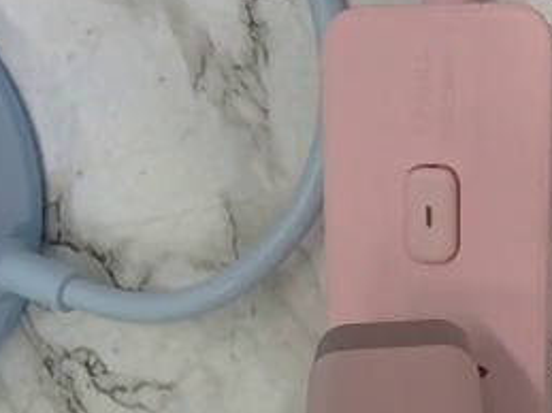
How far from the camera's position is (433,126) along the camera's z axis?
0.562 feet

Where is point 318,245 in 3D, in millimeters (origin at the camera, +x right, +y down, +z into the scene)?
(10, 9, 212)

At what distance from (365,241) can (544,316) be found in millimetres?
37

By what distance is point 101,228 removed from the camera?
233 millimetres

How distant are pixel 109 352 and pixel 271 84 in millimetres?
78

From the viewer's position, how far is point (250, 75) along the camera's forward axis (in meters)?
0.21

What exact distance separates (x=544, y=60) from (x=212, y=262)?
9.5 cm

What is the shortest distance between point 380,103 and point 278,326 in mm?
67

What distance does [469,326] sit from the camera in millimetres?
172

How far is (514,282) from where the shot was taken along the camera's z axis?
168 millimetres

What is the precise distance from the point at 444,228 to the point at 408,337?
1.07 inches

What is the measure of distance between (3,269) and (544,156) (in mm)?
125

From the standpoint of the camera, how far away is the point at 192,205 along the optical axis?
8.78 inches

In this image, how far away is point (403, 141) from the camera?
0.570 feet

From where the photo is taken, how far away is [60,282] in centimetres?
21.8

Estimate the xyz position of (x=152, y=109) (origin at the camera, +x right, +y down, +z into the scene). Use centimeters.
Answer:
(-2.7, -2.1, 22.4)

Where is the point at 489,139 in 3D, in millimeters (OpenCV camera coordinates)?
(39, -12, 167)

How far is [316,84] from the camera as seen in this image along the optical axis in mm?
209
